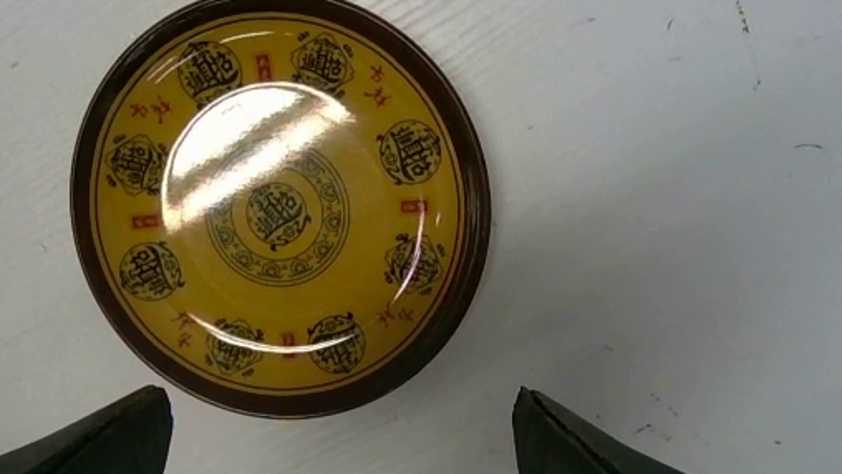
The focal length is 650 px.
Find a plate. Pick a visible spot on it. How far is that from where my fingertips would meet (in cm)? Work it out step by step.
Where the fingertips would meet: pixel (340, 405), depth ~ 14.9 cm
Plate: pixel (280, 186), depth ~ 23.9 cm
Ahead = object depth - fingertip depth = 23.9 - 14.9 = 9.0 cm
Right of the fingertips ~ -2.6 cm
Down from the fingertips ~ -7.1 cm
Distance = sqrt(ahead**2 + right**2 + down**2) = sqrt(9.0**2 + (-2.6)**2 + (-7.1)**2) = 11.8 cm
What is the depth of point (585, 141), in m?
0.23
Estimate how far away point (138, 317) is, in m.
0.25
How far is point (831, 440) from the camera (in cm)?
25.0
